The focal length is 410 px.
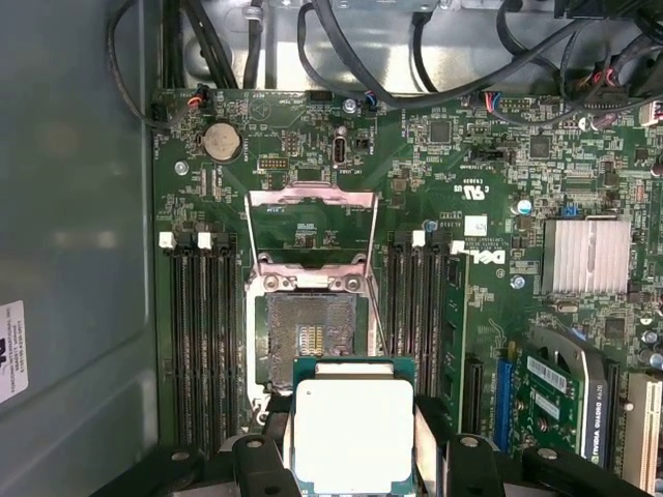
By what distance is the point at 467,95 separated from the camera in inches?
9.15

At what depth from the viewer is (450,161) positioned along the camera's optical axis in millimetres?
235

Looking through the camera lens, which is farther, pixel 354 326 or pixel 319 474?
pixel 354 326

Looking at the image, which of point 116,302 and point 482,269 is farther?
point 482,269

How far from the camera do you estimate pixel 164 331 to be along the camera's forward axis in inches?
9.39

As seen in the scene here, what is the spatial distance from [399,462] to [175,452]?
0.269ft

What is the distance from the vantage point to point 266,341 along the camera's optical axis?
0.786ft

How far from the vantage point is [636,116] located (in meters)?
0.23

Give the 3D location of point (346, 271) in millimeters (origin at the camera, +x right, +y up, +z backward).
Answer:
(9, -10, -230)

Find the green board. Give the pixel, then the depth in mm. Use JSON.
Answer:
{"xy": [497, 186], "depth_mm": 237}

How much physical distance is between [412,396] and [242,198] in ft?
0.47

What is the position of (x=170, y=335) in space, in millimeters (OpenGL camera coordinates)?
(-93, -48, -239)

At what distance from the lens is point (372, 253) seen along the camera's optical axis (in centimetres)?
23.8

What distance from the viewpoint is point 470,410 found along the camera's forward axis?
0.24 m

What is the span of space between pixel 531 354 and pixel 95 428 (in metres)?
0.21

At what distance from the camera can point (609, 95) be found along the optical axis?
0.752ft

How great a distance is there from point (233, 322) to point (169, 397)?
0.06 metres
